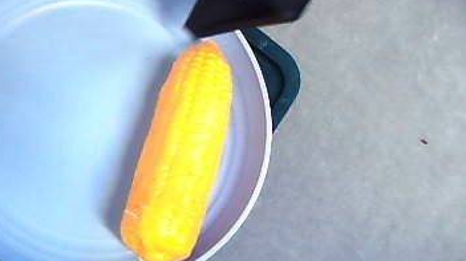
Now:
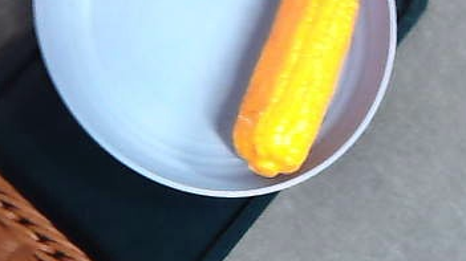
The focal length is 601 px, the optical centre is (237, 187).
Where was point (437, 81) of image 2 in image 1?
[318, 154]
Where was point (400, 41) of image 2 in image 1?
[279, 121]
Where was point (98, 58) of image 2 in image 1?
out of view
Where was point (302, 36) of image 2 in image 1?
[179, 128]
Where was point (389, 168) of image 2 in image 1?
[283, 242]
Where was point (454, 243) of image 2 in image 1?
out of view
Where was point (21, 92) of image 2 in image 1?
out of view
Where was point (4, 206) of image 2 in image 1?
out of view
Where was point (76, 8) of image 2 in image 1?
out of view
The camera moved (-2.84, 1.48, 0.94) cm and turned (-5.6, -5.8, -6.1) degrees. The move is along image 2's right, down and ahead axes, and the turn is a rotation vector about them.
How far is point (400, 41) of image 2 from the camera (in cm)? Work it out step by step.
Same point in image 1: (279, 121)
Lens distortion: small
Without the rotation = (279, 121) rotated by (5.6, 5.8, 6.1) degrees = (352, 68)
Disparity in x = 352 - 400 = -48 px
Pixels from centre = 352 - 237 = 115 px
Depth = (focal length * move right - pixels from centre * move ahead) / disparity = (601 * (-2.84) - 115 * 0.94) / (-48) = (-1706.84 - 108.1) / (-48) = -1814.94 / (-48) = 37.8 cm
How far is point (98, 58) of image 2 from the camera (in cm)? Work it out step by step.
Same point in image 1: out of view, so can't triangulate
Estimated depth ~ 33.9 cm
